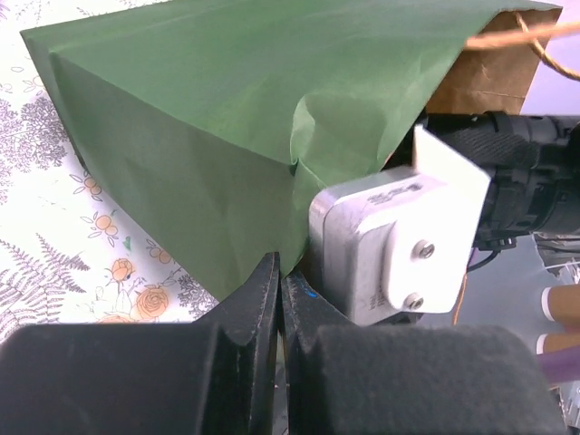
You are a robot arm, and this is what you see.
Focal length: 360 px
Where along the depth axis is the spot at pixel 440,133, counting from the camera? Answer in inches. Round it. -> 6
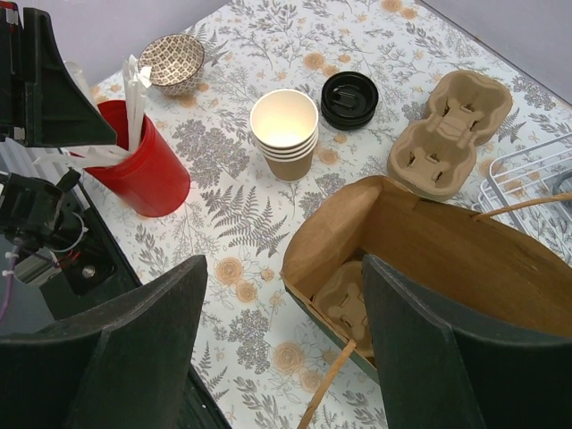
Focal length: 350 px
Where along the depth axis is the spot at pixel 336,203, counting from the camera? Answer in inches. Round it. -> 10
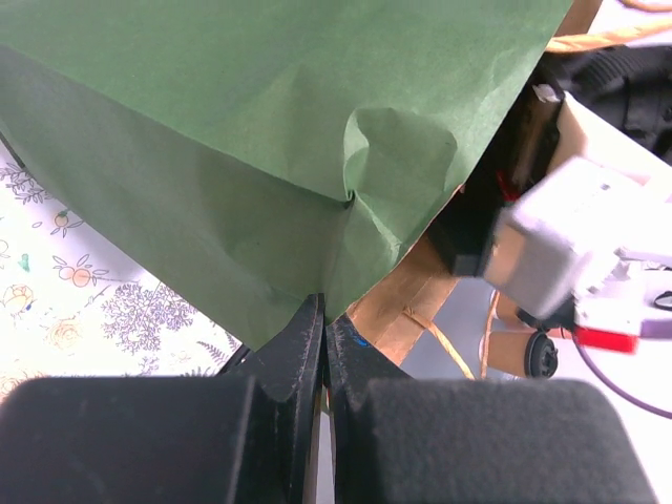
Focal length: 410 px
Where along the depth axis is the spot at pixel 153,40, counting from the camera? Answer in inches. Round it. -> 6
